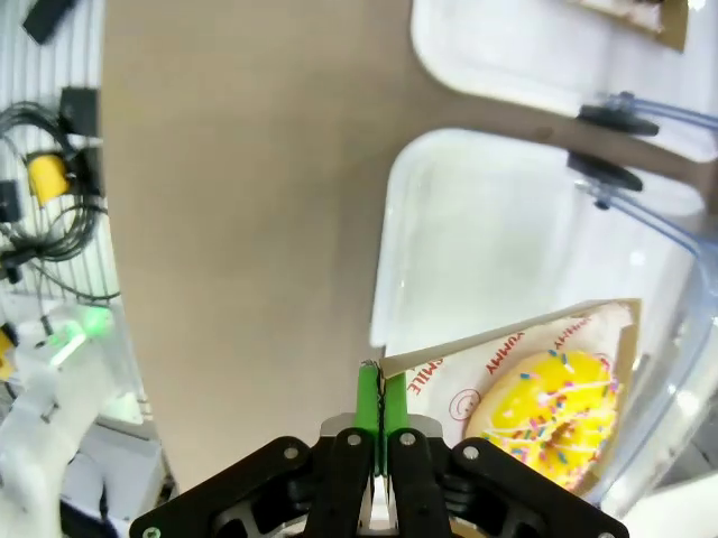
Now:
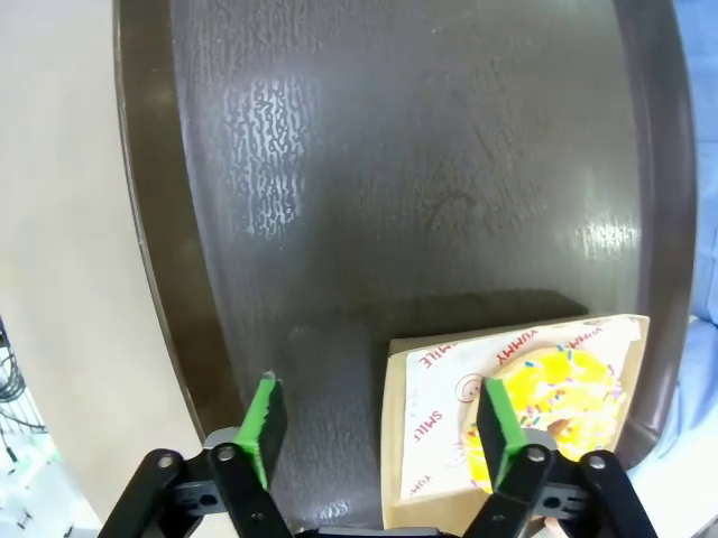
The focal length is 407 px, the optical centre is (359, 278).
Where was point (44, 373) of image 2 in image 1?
[149, 240]
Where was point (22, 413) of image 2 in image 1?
[72, 277]
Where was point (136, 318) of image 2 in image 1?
[328, 198]
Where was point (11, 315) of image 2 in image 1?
[122, 152]
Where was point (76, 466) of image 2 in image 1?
[151, 364]
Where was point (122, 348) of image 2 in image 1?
[291, 231]
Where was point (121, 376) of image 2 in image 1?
[273, 266]
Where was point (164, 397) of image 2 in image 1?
[322, 305]
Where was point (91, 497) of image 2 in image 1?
[156, 401]
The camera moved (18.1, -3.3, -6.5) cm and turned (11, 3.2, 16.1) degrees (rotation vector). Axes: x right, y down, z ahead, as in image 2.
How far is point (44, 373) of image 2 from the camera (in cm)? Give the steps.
In image 1: (149, 240)
Lens distortion: too large to triangulate
Depth ≈ 36.9 cm
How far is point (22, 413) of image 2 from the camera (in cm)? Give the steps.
In image 1: (72, 277)
Lens distortion: too large to triangulate
Depth ≈ 51.4 cm
